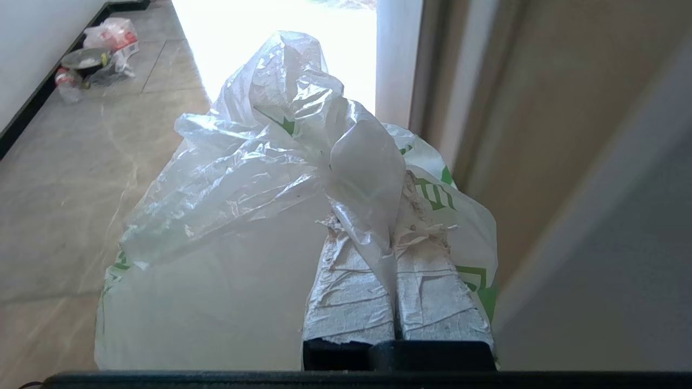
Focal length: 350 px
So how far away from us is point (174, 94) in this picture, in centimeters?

130.9 cm

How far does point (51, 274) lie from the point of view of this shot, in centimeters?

84.9 cm

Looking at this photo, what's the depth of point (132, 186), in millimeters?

1020 mm

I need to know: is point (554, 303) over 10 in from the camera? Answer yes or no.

Yes

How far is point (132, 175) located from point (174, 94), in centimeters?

41.4 cm

